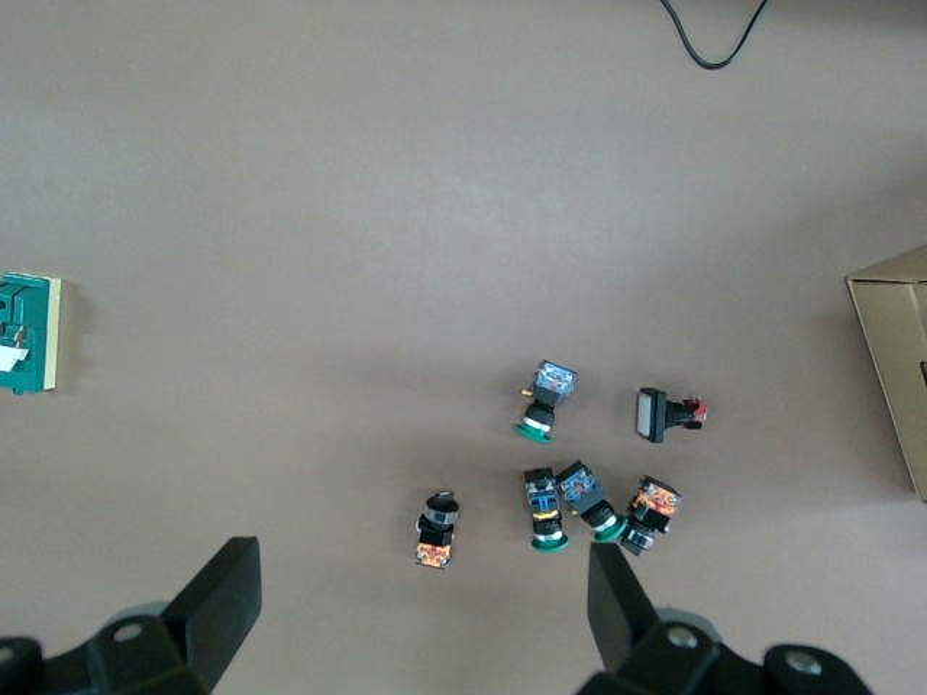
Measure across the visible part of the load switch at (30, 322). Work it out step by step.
Physical span ~ 11.9 cm
Opposite edges: (30, 275), (30, 391)
Span in the image = 391 - 275 = 116 px
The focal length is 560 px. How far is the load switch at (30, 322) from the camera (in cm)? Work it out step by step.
Distance from the camera = focal length * physical span / span in the image = 560 * 11.9 / 116 = 57.4 cm
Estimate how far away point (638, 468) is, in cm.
58.2
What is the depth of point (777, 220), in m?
0.545
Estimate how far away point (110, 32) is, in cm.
55.4
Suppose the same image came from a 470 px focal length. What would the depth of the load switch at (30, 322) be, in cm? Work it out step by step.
Distance from the camera = focal length * physical span / span in the image = 470 * 11.9 / 116 = 48.2 cm
